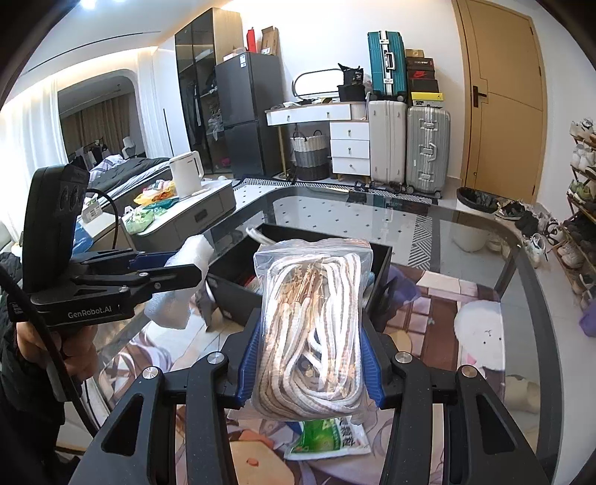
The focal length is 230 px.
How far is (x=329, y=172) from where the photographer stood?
2125mm

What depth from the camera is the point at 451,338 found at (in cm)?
21.3

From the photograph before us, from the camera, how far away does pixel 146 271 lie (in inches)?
5.39

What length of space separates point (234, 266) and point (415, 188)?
5.902 ft

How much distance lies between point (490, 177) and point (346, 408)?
8.169 ft

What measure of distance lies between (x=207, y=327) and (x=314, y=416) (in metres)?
0.220

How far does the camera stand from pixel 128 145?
276.6 centimetres

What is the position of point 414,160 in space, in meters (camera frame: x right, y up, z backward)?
(0.826, 0.765, -1.545)

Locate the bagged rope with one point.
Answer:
(312, 328)

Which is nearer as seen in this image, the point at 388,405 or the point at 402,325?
the point at 388,405

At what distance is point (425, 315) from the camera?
0.805 feet

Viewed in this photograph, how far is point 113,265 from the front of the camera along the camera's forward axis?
0.155 m

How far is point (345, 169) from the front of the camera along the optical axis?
6.228 feet

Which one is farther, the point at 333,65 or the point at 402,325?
the point at 333,65

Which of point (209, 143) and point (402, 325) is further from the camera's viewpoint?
point (209, 143)

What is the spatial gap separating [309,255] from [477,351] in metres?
0.223

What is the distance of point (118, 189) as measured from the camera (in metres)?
1.262

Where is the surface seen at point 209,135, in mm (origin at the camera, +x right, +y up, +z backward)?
(-1243, 1534, -2376)
